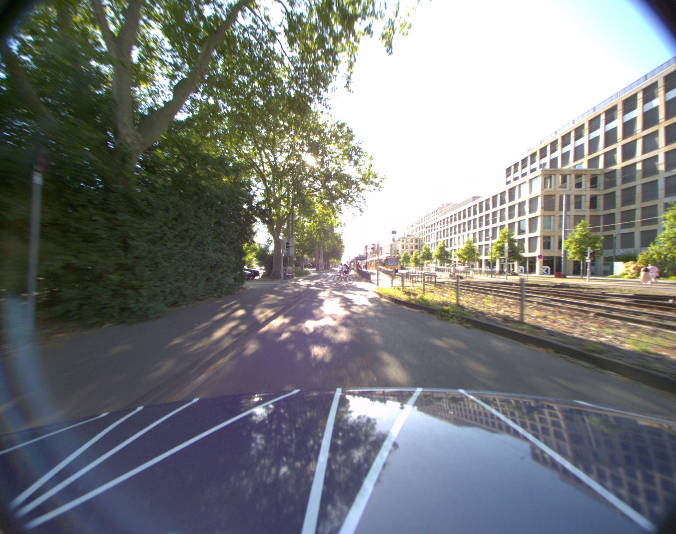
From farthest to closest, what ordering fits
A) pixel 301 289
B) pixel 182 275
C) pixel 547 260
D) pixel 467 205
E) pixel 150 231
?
pixel 467 205
pixel 547 260
pixel 301 289
pixel 182 275
pixel 150 231

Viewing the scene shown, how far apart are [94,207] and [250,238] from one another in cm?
815

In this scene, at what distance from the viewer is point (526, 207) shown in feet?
152

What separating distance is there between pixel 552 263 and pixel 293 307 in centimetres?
6143

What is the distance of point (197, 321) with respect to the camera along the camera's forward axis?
6.19m

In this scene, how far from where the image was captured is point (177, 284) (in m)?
7.15

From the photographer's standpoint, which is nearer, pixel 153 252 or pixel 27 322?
pixel 27 322

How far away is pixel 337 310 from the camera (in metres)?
8.61

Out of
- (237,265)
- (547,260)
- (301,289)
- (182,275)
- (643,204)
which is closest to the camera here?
(182,275)

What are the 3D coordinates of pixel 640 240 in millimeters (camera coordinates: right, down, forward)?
(47690, -4659, 37616)

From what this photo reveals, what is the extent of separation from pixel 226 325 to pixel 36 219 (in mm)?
3951

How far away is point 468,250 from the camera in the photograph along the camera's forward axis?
53.7m

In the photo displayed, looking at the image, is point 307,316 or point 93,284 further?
point 307,316

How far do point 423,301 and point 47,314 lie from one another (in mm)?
10917

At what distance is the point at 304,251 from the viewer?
127 ft

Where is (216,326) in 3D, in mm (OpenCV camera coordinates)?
(-3013, 1393, 5825)

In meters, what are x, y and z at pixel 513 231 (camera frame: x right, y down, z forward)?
(30.80, -6.65, 41.99)

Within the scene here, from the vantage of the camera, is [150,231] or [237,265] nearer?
[150,231]

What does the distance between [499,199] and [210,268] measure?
6343 centimetres

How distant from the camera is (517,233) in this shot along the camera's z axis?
4866 centimetres

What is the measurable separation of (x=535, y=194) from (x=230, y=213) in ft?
178

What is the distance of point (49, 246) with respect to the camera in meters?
4.77

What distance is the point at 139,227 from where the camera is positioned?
5.82 metres
